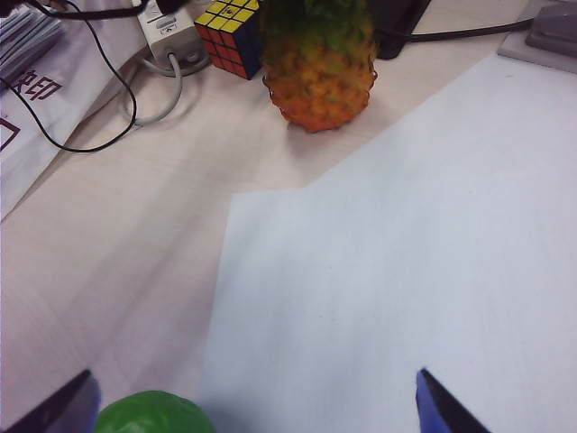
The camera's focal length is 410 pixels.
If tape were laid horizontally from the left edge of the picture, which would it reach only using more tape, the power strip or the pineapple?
the pineapple

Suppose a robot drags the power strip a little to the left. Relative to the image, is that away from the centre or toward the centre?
away from the centre

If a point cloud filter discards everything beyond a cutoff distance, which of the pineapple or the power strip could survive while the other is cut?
the pineapple

